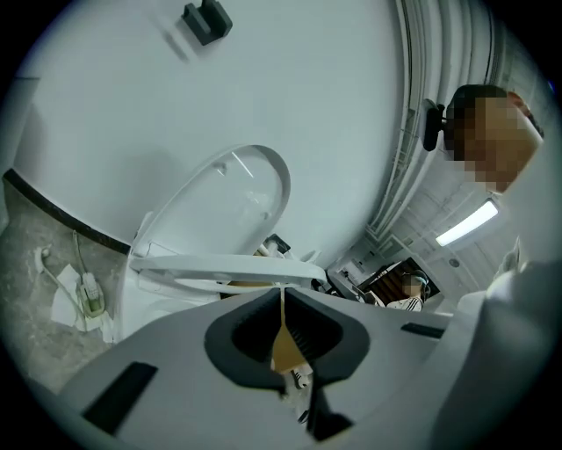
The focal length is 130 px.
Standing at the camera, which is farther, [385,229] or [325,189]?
[385,229]

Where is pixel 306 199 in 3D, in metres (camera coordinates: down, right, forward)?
(-0.204, 0.200, 1.008)

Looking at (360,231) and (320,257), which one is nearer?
(320,257)

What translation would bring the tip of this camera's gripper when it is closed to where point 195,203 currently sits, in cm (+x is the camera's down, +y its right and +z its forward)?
(-11.8, -25.8, 23.9)

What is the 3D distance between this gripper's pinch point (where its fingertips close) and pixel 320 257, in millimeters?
2539

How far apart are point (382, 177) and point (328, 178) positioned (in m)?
1.32

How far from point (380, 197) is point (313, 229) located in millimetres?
1742

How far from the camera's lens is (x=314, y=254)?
194.1cm

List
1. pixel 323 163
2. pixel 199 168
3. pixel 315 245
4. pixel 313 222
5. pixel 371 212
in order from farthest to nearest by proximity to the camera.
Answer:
pixel 371 212 > pixel 315 245 > pixel 313 222 > pixel 323 163 > pixel 199 168

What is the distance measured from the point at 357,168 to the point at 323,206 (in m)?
0.51

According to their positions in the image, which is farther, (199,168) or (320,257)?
(320,257)

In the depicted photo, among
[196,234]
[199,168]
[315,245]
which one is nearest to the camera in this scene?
[199,168]

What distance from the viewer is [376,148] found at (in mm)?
1045

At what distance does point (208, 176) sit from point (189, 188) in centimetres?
6.3

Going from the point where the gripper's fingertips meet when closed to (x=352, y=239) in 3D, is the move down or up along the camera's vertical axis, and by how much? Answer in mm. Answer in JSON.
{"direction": "down", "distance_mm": 306}

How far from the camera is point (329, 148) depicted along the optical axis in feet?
2.48

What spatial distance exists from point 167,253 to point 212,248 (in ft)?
0.53

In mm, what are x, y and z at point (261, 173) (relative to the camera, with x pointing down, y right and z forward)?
(-179, -66, 438)

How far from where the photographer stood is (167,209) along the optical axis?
0.978 ft

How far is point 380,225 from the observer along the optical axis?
252.2cm

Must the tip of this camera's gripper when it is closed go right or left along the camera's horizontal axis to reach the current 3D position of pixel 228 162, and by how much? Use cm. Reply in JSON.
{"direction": "left", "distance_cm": 15.7}

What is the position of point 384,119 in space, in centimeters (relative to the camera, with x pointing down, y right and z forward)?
(-96.1, 93.8, 81.6)

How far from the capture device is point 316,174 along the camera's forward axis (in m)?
0.87

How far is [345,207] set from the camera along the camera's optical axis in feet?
5.05

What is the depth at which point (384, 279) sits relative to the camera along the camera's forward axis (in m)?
3.00

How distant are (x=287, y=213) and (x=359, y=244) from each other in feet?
12.69

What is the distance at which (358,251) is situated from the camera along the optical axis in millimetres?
4078
